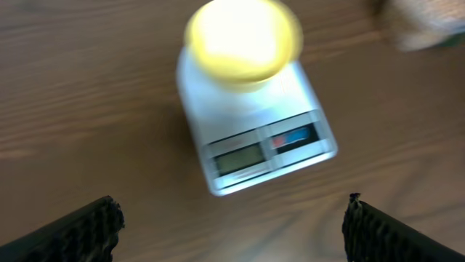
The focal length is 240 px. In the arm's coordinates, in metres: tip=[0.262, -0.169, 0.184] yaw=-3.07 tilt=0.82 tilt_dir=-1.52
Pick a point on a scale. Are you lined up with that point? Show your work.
Scale: pixel (259, 142)
Spot straight below the gripper: (229, 219)
Error right in the image ≈ 0.034 m
Error up in the image ≈ 0.087 m
Image right, in the arm's axes = (cos(yaw), sin(yaw)) = (cos(-3.07), sin(-3.07)) = (-0.997, -0.072)
Image up, in the arm's axes = (-sin(yaw), cos(yaw)) = (0.072, -0.997)
Move = error right * image right + error up * image up = 0.034 * (-0.997, -0.072) + 0.087 * (0.072, -0.997) = (-0.028, -0.089) m
Target = tip + move = (0.262, -0.169) + (-0.028, -0.089) = (0.234, -0.258) m
Distance to move = sqrt((-0.028)^2 + (-0.089)^2) = 0.093 m
Lined up (within 0.02 m)? 0.093 >= 0.02, so no
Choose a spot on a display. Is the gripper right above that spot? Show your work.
Display: pixel (244, 157)
Spot straight below the gripper: (229, 219)
Error right in the image ≈ 0.016 m
Error up in the image ≈ 0.068 m
Image right, in the arm's axes = (cos(yaw), sin(yaw)) = (cos(-3.07), sin(-3.07)) = (-0.997, -0.072)
Image up, in the arm's axes = (-sin(yaw), cos(yaw)) = (0.072, -0.997)
Move = error right * image right + error up * image up = 0.016 * (-0.997, -0.072) + 0.068 * (0.072, -0.997) = (-0.011, -0.069) m
Target = tip + move = (0.262, -0.169) + (-0.011, -0.069) = (0.251, -0.238) m
Distance to move = sqrt((-0.011)^2 + (-0.069)^2) = 0.070 m
Lined up (within 0.02 m)? 0.070 >= 0.02, so no
